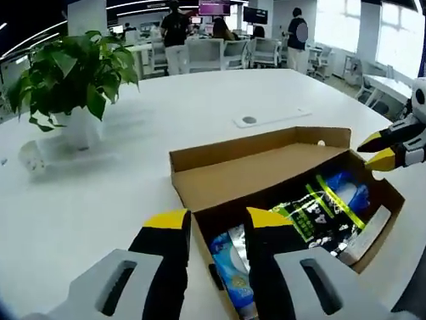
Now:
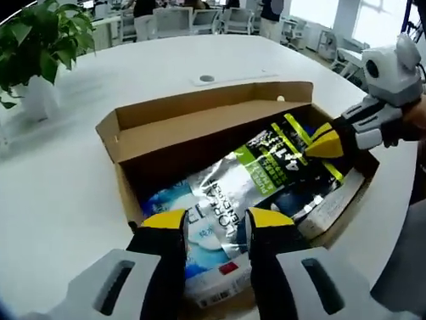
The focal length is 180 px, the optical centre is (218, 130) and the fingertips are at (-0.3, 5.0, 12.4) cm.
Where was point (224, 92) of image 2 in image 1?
[270, 138]
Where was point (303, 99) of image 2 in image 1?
[342, 145]
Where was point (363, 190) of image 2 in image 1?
[391, 224]
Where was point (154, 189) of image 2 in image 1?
[216, 232]
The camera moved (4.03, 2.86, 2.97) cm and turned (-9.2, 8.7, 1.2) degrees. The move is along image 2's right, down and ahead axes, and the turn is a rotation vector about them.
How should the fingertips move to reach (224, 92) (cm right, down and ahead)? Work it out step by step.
Same point in image 1: (270, 138)
Lens distortion: too large to triangulate
Estimated depth ≈ 35.7 cm
Right of the camera = (x - centre x) * depth / focal length = (224 - 218) * 35.7 / 180 = 1.2 cm
Down from the camera = (y - centre y) * depth / focal length = (92 - 130) * 35.7 / 180 = -7.5 cm
Offset = (right, down, depth) - fingertips = (1.2, -7.5, 35.7) - (-0.3, 5.0, 12.4) = (1.5, -12.5, 23.3) cm
Between the fingers? no
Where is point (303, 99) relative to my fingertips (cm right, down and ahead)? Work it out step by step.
Same point in image 1: (342, 145)
Lens distortion: too large to triangulate
Estimated depth ≈ 28.6 cm
Right of the camera ≈ 14.8 cm
Down from the camera ≈ -5.4 cm
Offset = (right, down, depth) - fingertips = (14.8, -5.4, 28.6) - (-0.3, 5.0, 12.4) = (15.1, -10.4, 16.2) cm
Between the fingers? no
